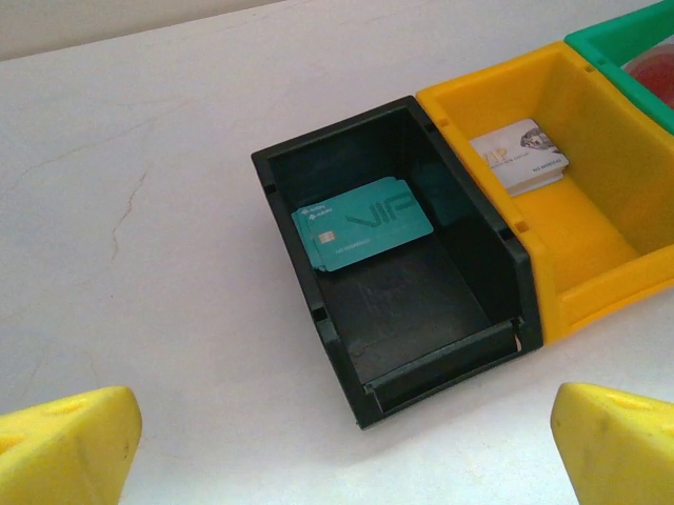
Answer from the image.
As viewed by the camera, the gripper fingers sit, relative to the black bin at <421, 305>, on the left.
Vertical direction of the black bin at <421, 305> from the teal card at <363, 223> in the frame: down
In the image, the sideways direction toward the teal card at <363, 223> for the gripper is right.
